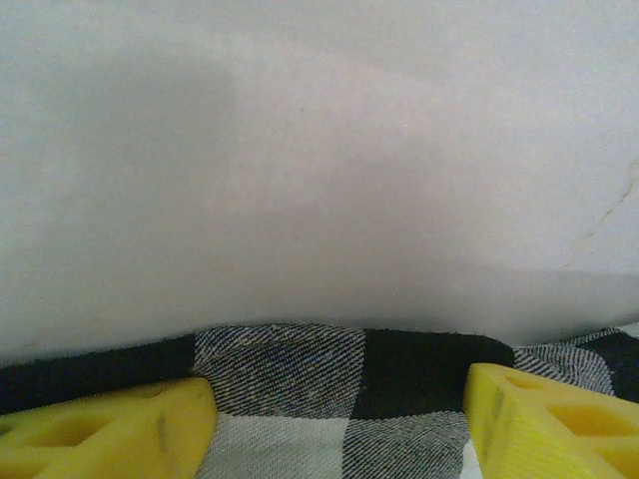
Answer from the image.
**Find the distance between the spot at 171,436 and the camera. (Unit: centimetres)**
It's roughly 7.4 cm from the lens.

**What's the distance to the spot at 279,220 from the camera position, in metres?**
Roughly 0.083 m.

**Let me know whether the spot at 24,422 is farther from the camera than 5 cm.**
yes

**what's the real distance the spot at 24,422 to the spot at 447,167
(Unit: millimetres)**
Straight line: 99 mm.

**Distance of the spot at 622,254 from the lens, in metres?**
0.132 m or so.

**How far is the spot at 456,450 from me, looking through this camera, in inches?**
I'd say 4.1 in.

